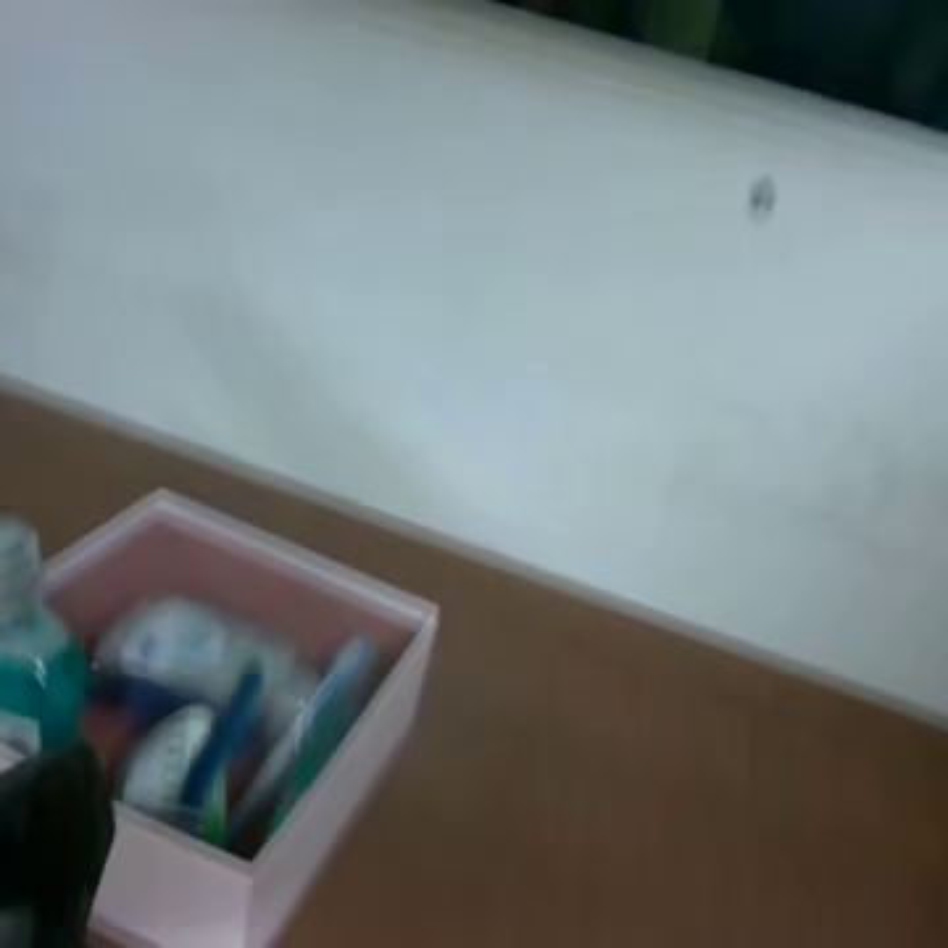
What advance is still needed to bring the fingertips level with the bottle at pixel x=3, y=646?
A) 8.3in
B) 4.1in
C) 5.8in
A
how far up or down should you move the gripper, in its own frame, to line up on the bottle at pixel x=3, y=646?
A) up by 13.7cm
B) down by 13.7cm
B
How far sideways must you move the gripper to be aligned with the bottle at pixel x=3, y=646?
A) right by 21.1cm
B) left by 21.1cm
B
